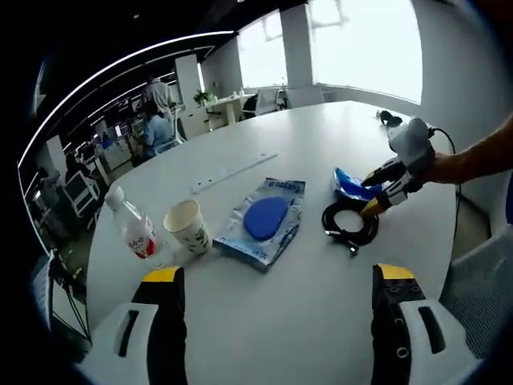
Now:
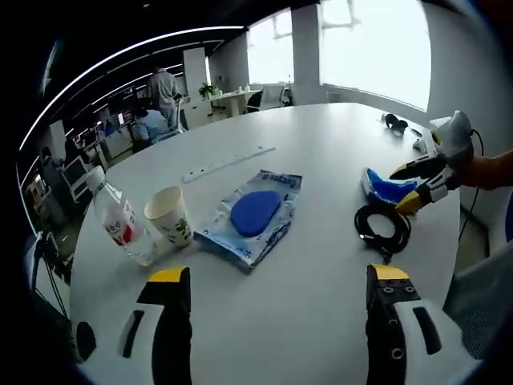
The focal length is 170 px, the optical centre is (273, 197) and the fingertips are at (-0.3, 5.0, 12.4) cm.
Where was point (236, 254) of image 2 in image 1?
[253, 257]
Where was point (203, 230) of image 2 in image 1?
[220, 238]
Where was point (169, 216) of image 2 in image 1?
[189, 227]
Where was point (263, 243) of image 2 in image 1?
[276, 245]
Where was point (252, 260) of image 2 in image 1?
[268, 260]
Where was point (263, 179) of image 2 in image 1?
[269, 186]
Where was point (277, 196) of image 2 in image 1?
[284, 202]
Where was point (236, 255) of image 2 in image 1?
[253, 257]
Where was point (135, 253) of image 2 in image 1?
[158, 264]
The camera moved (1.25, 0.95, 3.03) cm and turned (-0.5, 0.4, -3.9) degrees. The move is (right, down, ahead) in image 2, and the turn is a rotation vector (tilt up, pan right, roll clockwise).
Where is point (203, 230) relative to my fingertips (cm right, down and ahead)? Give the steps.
In image 1: (220, 238)
Lens distortion: too large to triangulate
Estimated depth ≈ 24.9 cm
Right of the camera ≈ -11.1 cm
Down from the camera ≈ 5.2 cm
From the fingertips = (right, down, depth) - fingertips = (-11.1, 5.2, 24.9) - (-0.3, 5.0, 12.4) = (-10.8, 0.2, 12.5) cm
If I closed now, would that point be between the fingertips? no
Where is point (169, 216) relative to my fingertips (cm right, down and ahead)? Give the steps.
In image 1: (189, 227)
Lens distortion: too large to triangulate
Estimated depth ≈ 20.1 cm
Right of the camera ≈ -14.3 cm
Down from the camera ≈ 2.6 cm
From the fingertips = (right, down, depth) - fingertips = (-14.3, 2.6, 20.1) - (-0.3, 5.0, 12.4) = (-14.0, -2.4, 7.7) cm
If I closed now, would that point be between the fingertips? no
